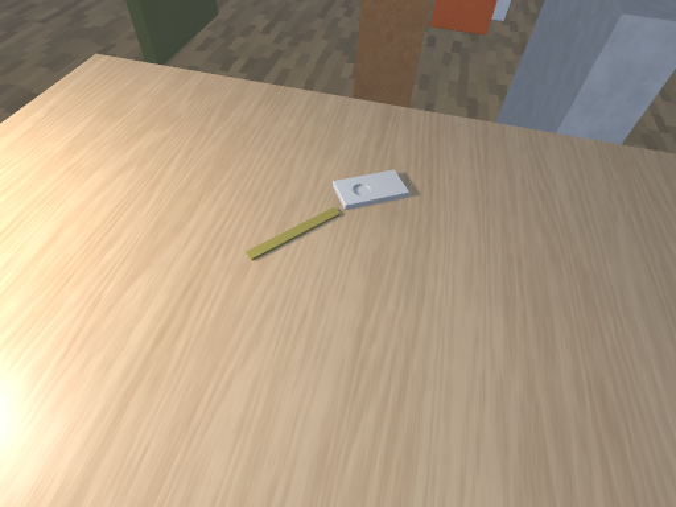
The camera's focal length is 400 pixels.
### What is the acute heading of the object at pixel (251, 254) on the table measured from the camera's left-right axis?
about 38 deg

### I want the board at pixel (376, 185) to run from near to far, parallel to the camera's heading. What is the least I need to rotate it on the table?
about 67 deg

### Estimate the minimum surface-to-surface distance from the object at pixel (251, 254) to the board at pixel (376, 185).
about 1.0 cm

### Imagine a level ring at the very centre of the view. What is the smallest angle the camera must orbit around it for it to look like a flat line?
about 51 deg

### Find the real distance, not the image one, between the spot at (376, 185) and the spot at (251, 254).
about 18.0 cm

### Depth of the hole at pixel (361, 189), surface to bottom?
about 0.4 cm

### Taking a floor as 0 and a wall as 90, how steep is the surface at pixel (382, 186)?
about 0 deg

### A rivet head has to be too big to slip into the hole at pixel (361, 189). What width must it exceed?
about 2.2 cm

